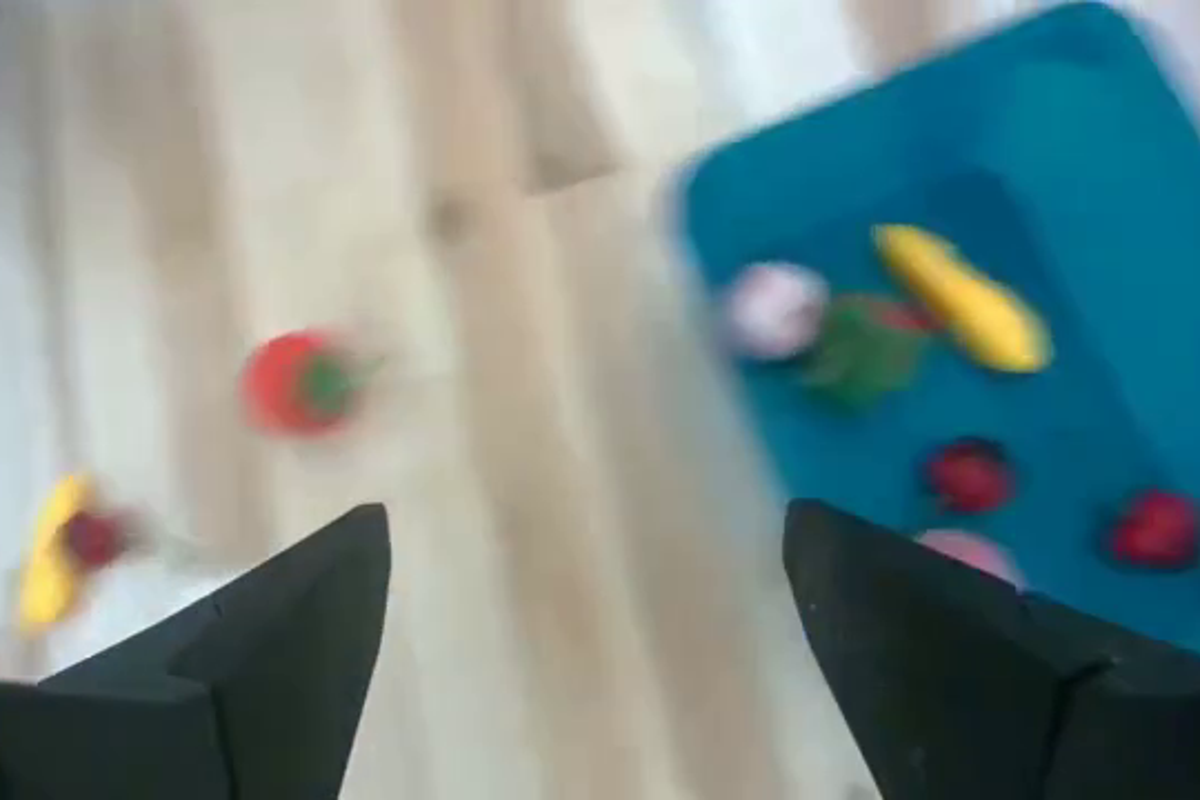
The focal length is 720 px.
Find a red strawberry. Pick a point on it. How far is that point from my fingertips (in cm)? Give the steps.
Where the fingertips would meet: pixel (589, 527), depth ≈ 10.9 cm
Red strawberry: pixel (1156, 536), depth ≈ 20.3 cm
Ahead = object depth - fingertip depth = 20.3 - 10.9 = 9.4 cm
Right of the fingertips ≈ 17.1 cm
Down from the fingertips ≈ 1.9 cm
Total distance = sqrt(ahead^2 + right^2 + down^2) = sqrt(9.4^2 + 17.1^2 + 1.9^2) = 19.6 cm
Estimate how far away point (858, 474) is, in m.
0.239
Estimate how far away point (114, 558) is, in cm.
30.3
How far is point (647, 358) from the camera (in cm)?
26.4
